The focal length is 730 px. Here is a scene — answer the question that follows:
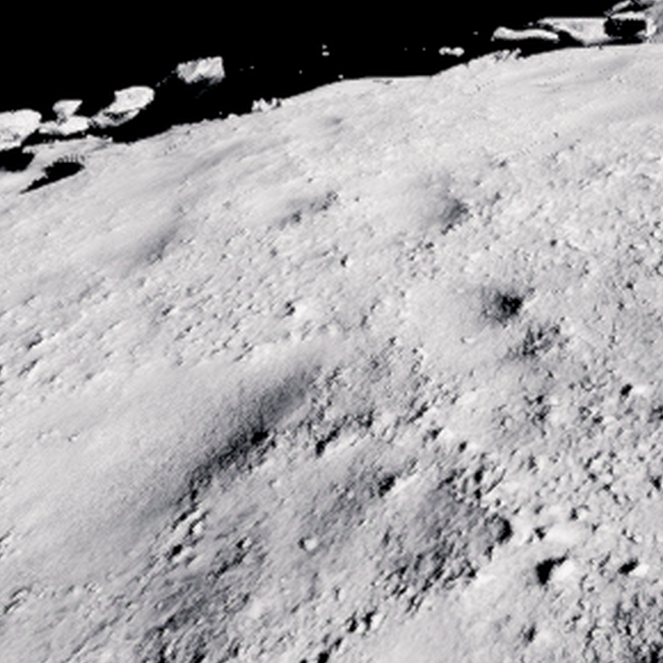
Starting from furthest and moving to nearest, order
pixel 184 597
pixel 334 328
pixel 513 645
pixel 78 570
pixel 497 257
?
pixel 497 257
pixel 334 328
pixel 78 570
pixel 184 597
pixel 513 645

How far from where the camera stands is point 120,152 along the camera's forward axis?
11160 millimetres

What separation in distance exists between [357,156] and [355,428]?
3.62 meters

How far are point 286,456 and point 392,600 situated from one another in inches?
38.1

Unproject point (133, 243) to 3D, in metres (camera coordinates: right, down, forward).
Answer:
(-1.55, -0.71, 5.62)

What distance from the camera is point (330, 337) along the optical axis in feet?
12.4

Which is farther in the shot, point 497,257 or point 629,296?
point 497,257

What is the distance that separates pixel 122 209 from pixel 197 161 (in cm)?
103

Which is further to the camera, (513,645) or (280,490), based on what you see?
(280,490)

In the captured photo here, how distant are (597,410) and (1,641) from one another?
2188mm

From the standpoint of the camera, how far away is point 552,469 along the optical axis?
8.33 feet

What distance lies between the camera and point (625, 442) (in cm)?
256

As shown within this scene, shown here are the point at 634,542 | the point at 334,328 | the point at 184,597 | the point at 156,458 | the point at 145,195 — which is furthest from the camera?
the point at 145,195

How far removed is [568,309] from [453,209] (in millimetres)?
1616

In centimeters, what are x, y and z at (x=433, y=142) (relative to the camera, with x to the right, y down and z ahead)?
(88, -165, 618)

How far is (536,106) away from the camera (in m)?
6.60

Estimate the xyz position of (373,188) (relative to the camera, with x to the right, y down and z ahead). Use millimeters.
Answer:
(317, -1109, 5471)

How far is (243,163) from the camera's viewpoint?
659 cm

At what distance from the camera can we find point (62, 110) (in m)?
9.70

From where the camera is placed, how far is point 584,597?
204 cm

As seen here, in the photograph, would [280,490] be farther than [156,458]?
No

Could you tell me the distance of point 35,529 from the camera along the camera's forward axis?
315cm

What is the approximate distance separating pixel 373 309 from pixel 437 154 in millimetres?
2472
